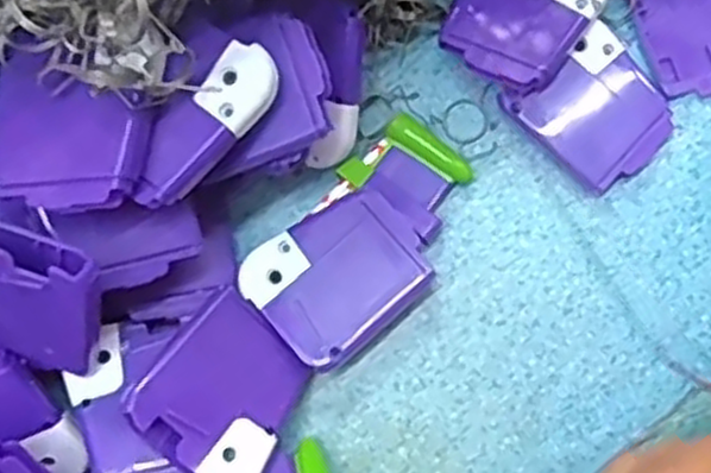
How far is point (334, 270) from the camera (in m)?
0.317
